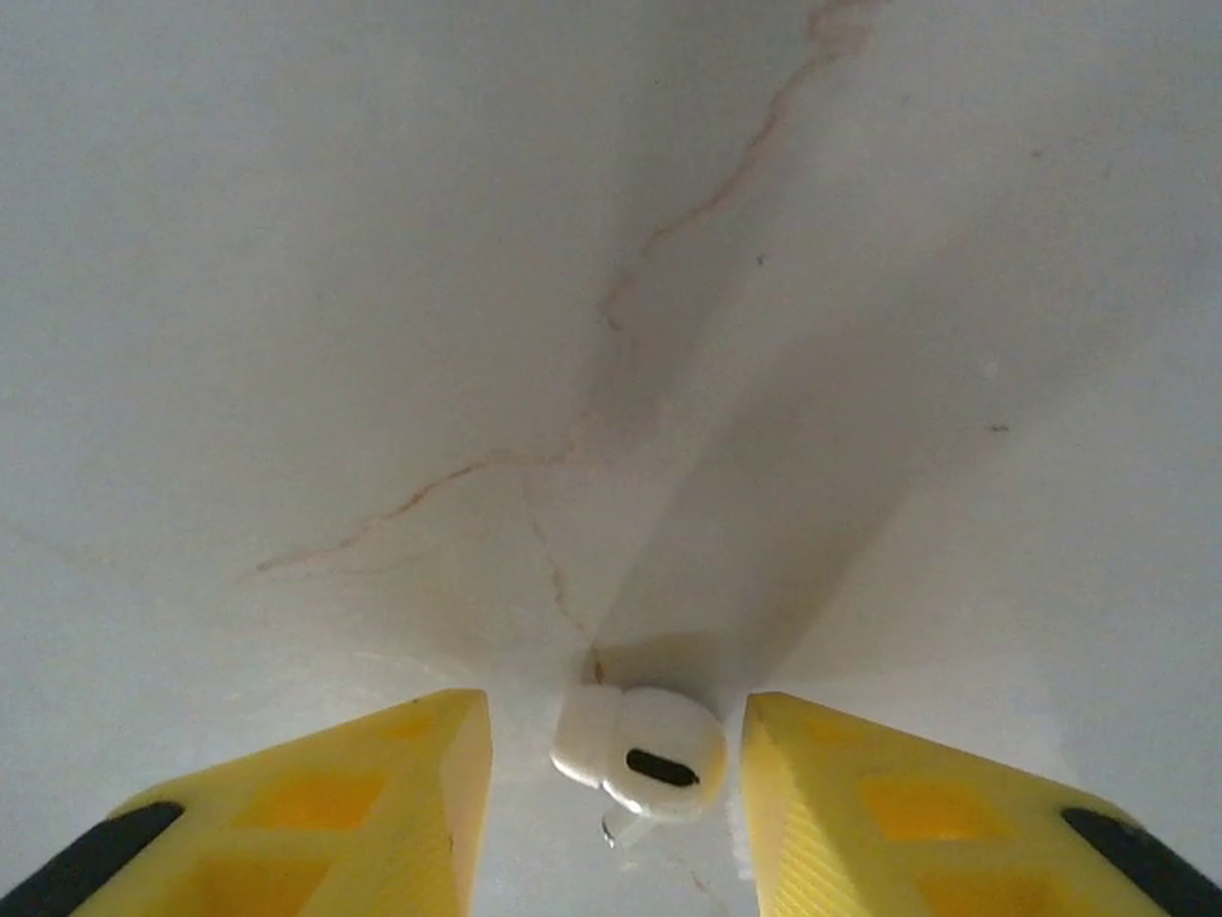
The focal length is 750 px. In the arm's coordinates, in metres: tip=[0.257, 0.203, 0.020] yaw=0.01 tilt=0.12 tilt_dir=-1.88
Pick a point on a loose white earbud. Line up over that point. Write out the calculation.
Loose white earbud: at (640, 751)
Spot straight below the gripper: (618, 726)
Gap right in the image ≈ 0.003 m
Gap up in the image ≈ 0.000 m
Image right, in the arm's axes = (cos(yaw), sin(yaw)) = (cos(0.01), sin(0.01)) = (1.000, 0.010)
Image up, in the arm's axes = (-sin(yaw), cos(yaw)) = (-0.010, 1.000)
Move = gap right × image right + gap up × image up = 0.003 × (1.000, 0.010) + 0.000 × (-0.010, 1.000) = (0.003, 0.000) m
Target = tip + move = (0.257, 0.203) + (0.003, 0.000) = (0.260, 0.203) m
Length of the move = √(0.003² + 0.000²) = 0.003 m
Lined up before the move (within 0.02 m)? 0.003 < 0.02, so yes
